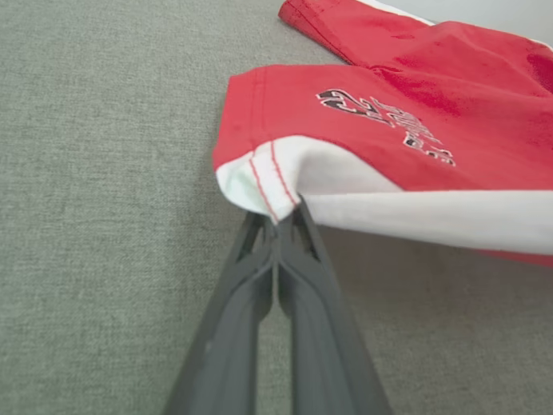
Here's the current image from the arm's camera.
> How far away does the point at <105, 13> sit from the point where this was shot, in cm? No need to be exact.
23 cm
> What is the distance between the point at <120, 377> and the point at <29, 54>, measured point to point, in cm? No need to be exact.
16 cm
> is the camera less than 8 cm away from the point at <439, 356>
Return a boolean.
false
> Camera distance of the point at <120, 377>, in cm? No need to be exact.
12 cm
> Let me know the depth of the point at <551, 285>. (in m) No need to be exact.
0.19 m
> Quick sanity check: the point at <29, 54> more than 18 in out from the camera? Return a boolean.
false
